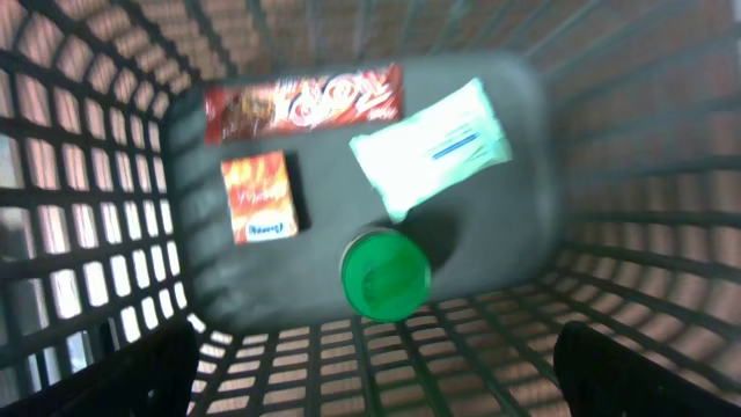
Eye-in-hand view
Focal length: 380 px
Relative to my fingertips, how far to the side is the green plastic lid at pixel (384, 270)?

Right by 0.9 centimeters.

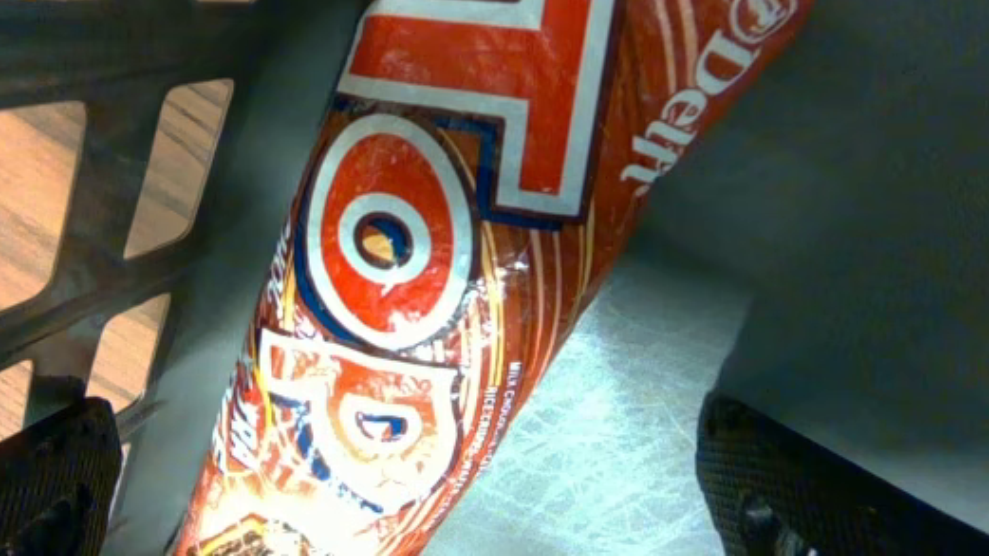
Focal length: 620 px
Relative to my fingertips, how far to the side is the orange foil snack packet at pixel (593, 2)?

Right by 2.1 centimeters.

